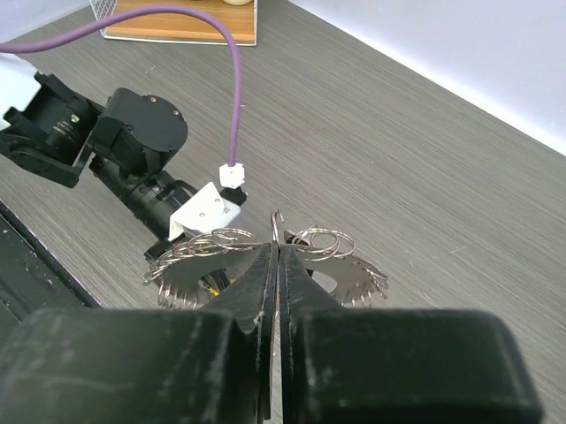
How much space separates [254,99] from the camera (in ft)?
2.06

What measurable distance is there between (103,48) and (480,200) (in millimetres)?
741

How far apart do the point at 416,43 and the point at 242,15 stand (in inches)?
14.46

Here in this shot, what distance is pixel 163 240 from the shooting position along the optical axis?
0.35m

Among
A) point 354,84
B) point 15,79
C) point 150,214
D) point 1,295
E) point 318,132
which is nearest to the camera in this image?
point 15,79

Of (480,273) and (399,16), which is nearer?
(480,273)

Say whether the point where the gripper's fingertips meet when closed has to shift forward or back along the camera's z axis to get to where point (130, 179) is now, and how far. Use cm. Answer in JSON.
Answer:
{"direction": "forward", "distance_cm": 18.7}

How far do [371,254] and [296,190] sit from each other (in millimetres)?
149

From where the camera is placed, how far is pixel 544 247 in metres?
0.53

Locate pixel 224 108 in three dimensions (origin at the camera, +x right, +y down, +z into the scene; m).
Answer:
(-0.106, -0.183, 0.610)

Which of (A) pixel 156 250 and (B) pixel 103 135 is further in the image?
(A) pixel 156 250

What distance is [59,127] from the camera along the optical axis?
30.6 centimetres

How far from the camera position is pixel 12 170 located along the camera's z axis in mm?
513

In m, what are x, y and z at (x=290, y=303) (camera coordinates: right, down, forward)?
(0.002, 0.022, 0.084)

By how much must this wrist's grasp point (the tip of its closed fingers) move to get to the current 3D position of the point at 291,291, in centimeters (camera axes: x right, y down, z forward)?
(0.5, 0.3, -5.8)

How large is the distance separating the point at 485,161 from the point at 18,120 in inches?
26.12

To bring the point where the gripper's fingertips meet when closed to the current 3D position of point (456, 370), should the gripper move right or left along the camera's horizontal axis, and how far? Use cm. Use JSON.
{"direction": "right", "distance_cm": 1.8}

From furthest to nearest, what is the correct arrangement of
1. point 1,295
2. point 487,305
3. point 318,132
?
point 318,132 > point 487,305 > point 1,295

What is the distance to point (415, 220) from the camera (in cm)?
53.3

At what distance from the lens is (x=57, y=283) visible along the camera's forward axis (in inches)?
17.14

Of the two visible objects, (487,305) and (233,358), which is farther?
(487,305)

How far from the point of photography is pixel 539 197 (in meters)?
0.58

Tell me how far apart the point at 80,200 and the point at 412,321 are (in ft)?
1.82

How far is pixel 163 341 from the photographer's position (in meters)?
0.03

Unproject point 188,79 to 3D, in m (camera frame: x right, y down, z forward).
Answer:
(-0.177, -0.246, 0.640)

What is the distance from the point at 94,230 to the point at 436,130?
0.59 meters

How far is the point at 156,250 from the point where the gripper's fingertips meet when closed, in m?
0.25
